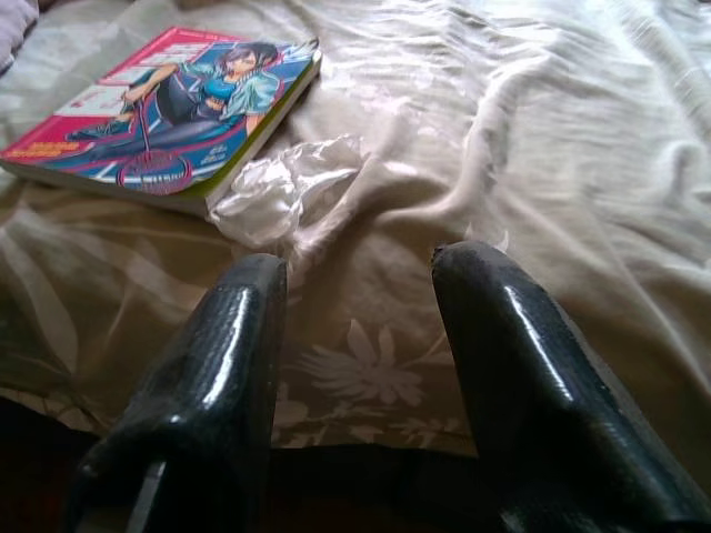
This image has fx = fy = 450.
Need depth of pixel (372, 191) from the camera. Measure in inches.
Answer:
9.9 in
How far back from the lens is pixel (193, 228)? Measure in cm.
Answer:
24.3 cm
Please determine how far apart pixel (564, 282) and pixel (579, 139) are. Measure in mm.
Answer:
136 mm
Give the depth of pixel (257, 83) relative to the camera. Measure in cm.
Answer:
31.4 cm
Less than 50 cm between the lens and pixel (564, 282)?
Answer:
yes
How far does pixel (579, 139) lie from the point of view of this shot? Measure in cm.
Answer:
31.5 cm
